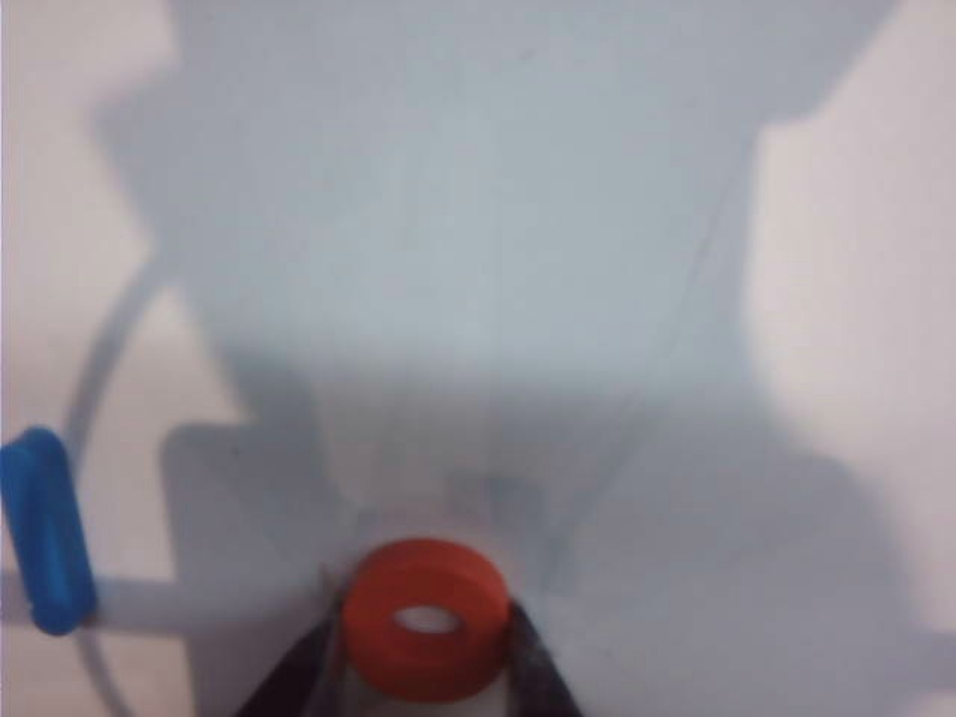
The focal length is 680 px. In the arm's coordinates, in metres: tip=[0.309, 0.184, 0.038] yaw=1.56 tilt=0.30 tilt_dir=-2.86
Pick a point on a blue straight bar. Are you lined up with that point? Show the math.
Blue straight bar: pixel (47, 528)
Where the gripper would land: (423, 620)
Offset right in the image ≈ -0.053 m
Offset up in the image ≈ 0.012 m
Image right, in the arm's axes = (cos(yaw), sin(yaw)) = (cos(1.56), sin(1.56)) = (0.011, 1.000)
Image up, in the arm's axes = (-sin(yaw), cos(yaw)) = (-1.000, 0.011)
Move = offset right · image right + offset up · image up = -0.053 · (0.011, 1.000) + 0.012 · (-1.000, 0.011) = (-0.013, -0.053) m
Goal = tip + move = (0.309, 0.184) + (-0.013, -0.053) = (0.296, 0.131) m
Distance to move = √((-0.013)² + (-0.053)²) = 0.055 m
Lined up (within 0.02 m)? 0.055 ≥ 0.02, so no
